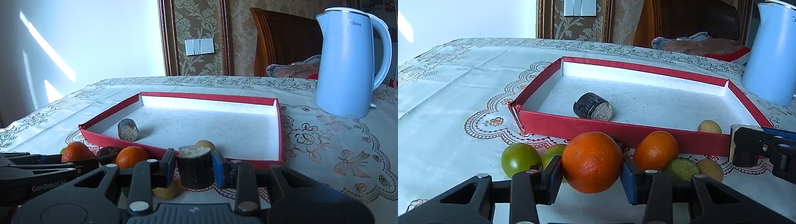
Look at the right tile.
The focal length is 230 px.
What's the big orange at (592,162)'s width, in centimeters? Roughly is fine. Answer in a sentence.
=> A grasp on the big orange at (592,162) requires a jaw opening of about 4 cm.
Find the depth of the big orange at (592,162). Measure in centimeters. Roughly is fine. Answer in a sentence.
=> Along the camera's viewing axis, the big orange at (592,162) is 13 cm out.
